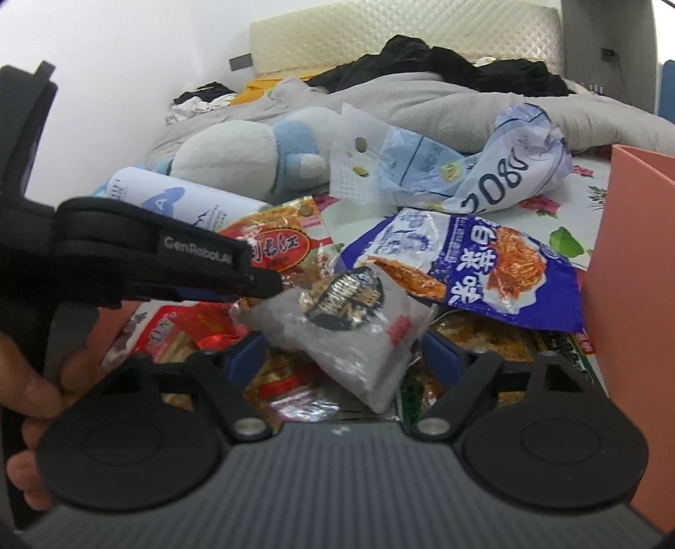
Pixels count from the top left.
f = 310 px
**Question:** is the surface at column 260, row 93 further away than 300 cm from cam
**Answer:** No

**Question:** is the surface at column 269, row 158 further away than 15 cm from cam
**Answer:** Yes

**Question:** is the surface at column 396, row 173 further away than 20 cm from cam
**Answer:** Yes

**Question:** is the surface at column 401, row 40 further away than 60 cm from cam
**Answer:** Yes

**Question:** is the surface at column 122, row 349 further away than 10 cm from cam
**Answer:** Yes

